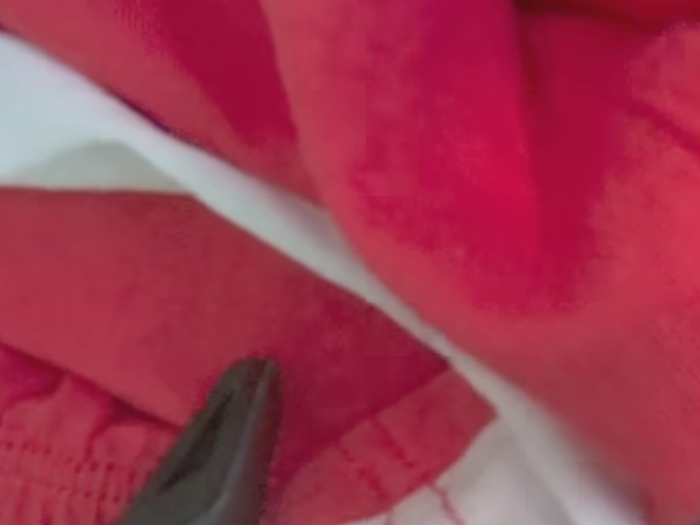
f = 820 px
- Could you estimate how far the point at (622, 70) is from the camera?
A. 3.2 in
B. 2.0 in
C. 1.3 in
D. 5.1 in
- A.
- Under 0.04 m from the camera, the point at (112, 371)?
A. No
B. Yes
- A.
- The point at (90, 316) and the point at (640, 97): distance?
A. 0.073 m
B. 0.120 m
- A.
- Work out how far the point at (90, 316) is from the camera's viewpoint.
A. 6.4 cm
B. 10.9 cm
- B.
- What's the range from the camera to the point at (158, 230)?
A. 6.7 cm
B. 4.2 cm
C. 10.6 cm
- C.
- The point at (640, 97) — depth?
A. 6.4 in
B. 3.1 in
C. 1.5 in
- B.
